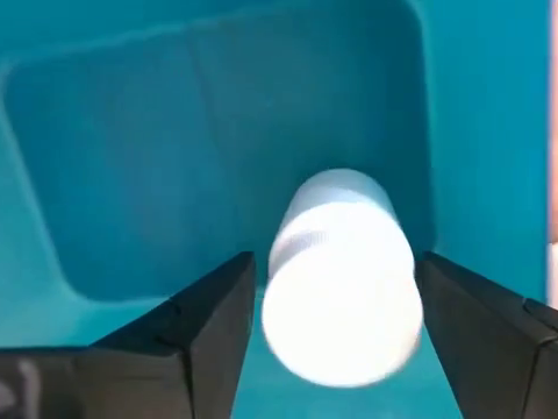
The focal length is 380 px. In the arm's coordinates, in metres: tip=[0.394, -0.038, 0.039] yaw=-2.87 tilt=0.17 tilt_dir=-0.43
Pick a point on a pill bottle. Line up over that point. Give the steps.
Pill bottle: pixel (342, 277)
Spot straight below the gripper: (344, 271)
Offset right in the image ≈ 0.000 m
Offset up in the image ≈ 0.011 m
Image right, in the arm's axes = (cos(yaw), sin(yaw)) = (cos(-2.87), sin(-2.87)) = (-0.963, -0.268)
Image up, in the arm's axes = (-sin(yaw), cos(yaw)) = (0.268, -0.963)
Move = offset right · image right + offset up · image up = 0.000 · (-0.963, -0.268) + 0.011 · (0.268, -0.963) = (0.003, -0.011) m
Goal = tip + move = (0.394, -0.038) + (0.003, -0.011) = (0.397, -0.049) m
Length of the move = √(0.003² + (-0.011)²) = 0.011 m
Lined up before moving (within 0.02 m)? 0.011 < 0.02, so yes
